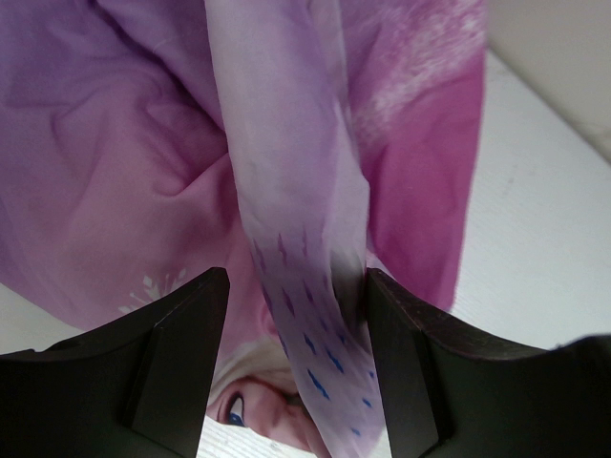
d_depth(the spot at (236,396), the placemat at pixel (296,191)) (centimeters):
6
the spot at (343,269) distance from viewpoint (centimeters):
13
estimated 3D distance, the spot at (450,149) to the placemat at pixel (296,191) (centimeters):
8
the spot at (450,149) depth estimate (centimeters):
16
depth order the spot at (18,305) vs the spot at (410,293) - farther:
spot at (18,305)
straight-line distance the spot at (307,155) to the spot at (236,396) (centimeters):
13
camera-to-spot at (451,212) distance (centimeters):
16
camera depth of the spot at (307,155) (centimeters):
12
